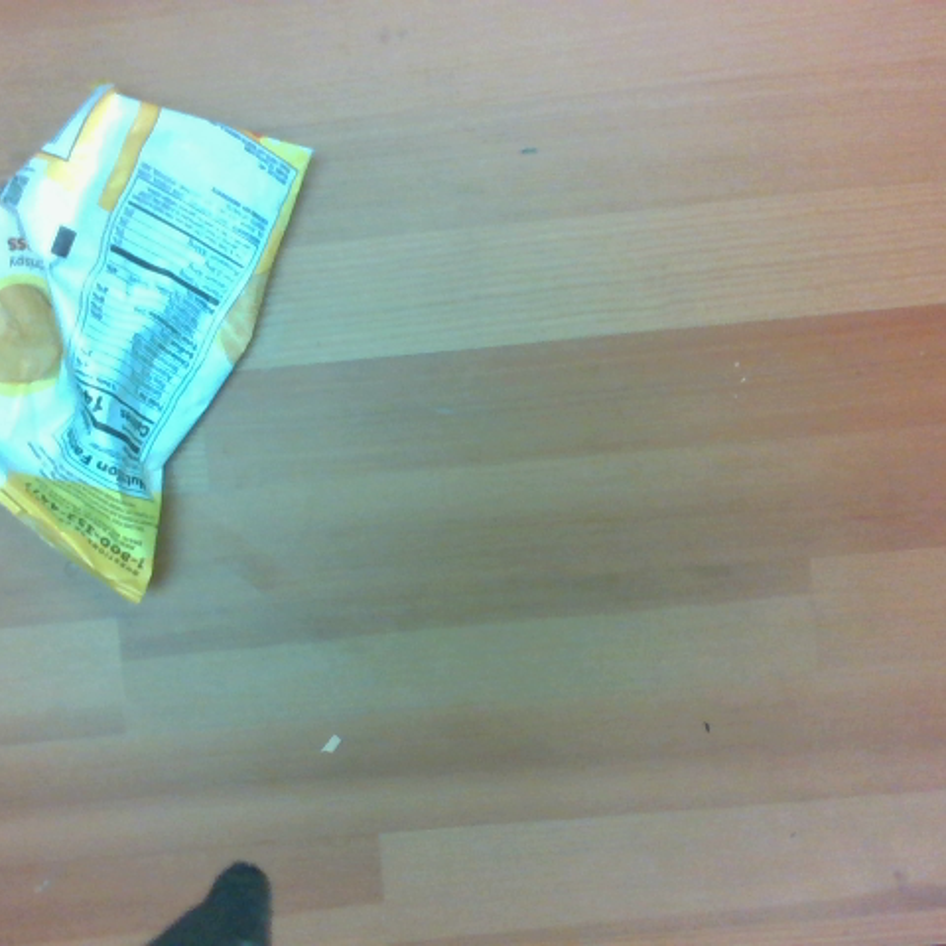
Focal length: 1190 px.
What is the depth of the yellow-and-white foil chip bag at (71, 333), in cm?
39.1
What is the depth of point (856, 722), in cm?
40.2
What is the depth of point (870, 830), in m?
0.402
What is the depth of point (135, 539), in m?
0.393
